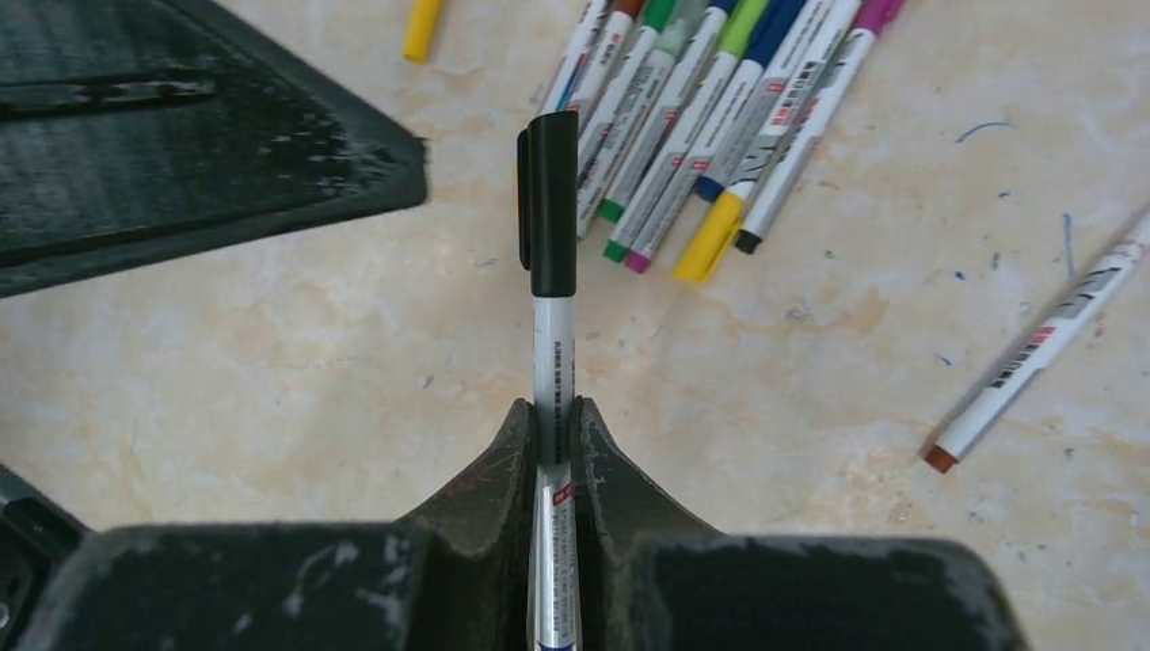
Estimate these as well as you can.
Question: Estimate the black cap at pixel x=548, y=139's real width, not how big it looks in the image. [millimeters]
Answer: 13 millimeters

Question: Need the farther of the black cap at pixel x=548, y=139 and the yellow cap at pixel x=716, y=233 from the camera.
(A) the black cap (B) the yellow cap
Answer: (B)

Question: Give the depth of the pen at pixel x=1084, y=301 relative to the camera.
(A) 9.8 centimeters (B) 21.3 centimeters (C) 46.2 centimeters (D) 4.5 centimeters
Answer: (B)

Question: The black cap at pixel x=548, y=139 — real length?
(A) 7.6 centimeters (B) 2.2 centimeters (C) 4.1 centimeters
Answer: (C)

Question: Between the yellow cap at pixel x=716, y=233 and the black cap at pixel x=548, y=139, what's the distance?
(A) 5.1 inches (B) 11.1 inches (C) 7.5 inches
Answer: (A)

